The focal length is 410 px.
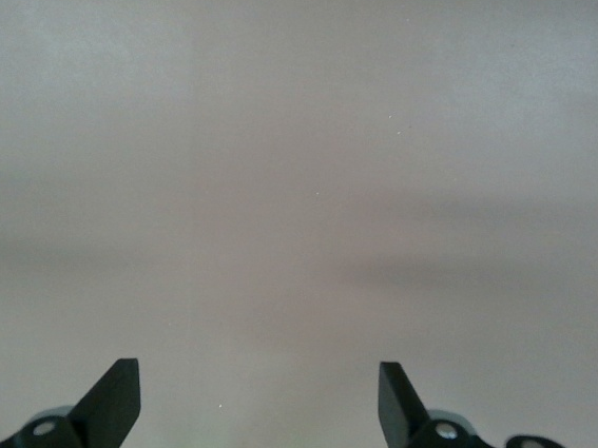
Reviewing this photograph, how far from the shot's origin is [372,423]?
630mm

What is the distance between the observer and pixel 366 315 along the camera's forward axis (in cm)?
58.1

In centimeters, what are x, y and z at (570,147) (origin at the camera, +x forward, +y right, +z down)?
(52.5, 34.7, -9.9)

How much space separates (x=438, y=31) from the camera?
484 millimetres

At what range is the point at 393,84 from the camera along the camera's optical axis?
50.0cm

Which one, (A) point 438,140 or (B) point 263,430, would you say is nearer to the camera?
(A) point 438,140

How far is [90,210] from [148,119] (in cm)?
14.6

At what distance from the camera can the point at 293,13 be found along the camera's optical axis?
47.5 centimetres

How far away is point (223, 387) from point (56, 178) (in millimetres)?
376

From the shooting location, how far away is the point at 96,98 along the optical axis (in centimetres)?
49.4

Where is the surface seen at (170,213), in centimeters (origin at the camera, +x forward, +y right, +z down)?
(53.6, -17.0, -1.4)

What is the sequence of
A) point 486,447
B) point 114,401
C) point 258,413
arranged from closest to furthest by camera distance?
point 486,447, point 114,401, point 258,413

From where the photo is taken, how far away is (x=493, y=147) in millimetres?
523

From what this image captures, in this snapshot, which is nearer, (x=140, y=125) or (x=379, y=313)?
(x=140, y=125)

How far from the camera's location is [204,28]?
47.7 centimetres

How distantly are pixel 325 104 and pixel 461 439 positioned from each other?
450 mm

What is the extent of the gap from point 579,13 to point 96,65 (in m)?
0.58

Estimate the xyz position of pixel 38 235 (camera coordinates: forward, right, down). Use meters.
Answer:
(0.539, -0.352, 0.016)

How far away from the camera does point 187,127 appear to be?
0.51m

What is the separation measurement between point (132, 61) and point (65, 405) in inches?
20.30

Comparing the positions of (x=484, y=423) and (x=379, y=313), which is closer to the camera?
(x=379, y=313)

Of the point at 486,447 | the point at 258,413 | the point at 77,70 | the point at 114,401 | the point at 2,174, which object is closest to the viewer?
the point at 486,447

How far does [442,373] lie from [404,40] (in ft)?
1.53
